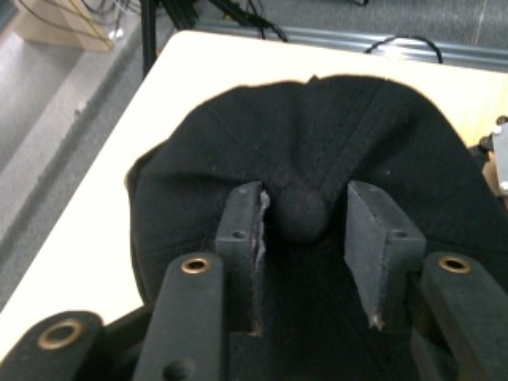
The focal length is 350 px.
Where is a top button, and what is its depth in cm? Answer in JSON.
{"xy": [302, 213], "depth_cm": 10.2}
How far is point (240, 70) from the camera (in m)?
0.497
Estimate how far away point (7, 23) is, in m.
1.189
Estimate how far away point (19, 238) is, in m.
1.260
